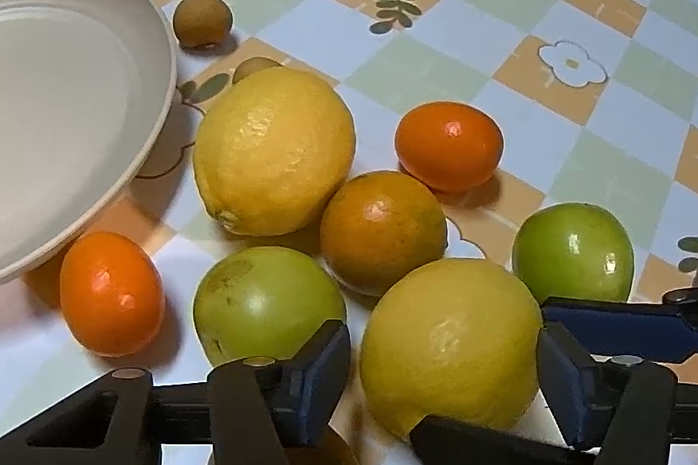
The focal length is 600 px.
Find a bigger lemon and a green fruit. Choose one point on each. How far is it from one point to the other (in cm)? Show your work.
Bigger lemon: at (274, 150), depth ≈ 19.0 cm
Green fruit: at (260, 301), depth ≈ 16.1 cm
Gap across the image ≈ 4.5 cm
Depth gap = 19.0 − 16.1 = 2.9 cm
Straight-line distance = √(gap across the image² + depth gap²) = √(4.5² + 2.9²) = 5.4 cm
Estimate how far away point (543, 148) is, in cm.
28.5
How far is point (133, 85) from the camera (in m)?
0.233
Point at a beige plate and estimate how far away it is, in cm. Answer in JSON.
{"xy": [4, 103], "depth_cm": 21.3}
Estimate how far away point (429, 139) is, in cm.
23.4
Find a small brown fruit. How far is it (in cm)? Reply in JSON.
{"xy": [203, 21], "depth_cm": 25.7}
